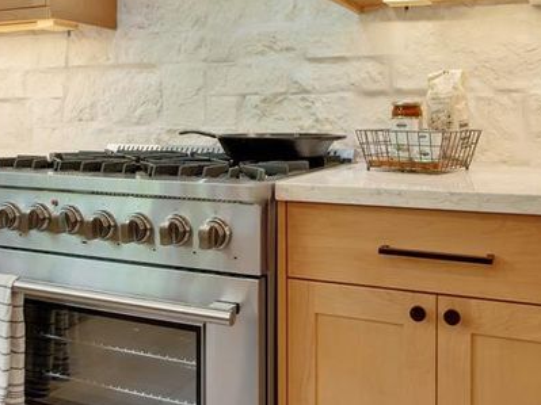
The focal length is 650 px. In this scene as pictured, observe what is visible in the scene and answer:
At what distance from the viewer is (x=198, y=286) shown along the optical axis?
150 cm

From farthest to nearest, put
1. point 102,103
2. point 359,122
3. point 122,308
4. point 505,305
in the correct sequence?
point 102,103 > point 359,122 > point 122,308 > point 505,305

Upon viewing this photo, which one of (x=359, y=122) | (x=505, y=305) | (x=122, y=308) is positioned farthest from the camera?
(x=359, y=122)

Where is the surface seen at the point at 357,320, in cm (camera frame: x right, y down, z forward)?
(19, 25, 142)

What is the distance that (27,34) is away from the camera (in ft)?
8.34

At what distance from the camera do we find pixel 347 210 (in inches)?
54.9

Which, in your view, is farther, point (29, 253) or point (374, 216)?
point (29, 253)

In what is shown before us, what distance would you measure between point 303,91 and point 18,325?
1.07 metres

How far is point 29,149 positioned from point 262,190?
1423 mm

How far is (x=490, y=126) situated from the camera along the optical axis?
1857 millimetres

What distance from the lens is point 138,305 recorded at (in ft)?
5.02

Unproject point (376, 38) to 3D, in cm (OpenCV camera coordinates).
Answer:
(33, -51, 196)

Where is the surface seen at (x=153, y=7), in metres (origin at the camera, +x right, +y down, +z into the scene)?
(-0.42, -0.71, 2.29)

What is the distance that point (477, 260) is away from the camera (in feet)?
4.20

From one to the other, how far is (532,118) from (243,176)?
0.89 m

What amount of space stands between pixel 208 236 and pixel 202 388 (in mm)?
355

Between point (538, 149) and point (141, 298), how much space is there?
1.16 metres

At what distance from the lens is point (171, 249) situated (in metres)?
1.52

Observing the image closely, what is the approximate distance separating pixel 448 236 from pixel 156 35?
142 cm

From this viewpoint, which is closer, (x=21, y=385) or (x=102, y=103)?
(x=21, y=385)

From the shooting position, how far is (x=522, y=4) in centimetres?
178

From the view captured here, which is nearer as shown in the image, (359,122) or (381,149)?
(381,149)

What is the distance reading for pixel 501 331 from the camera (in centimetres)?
130
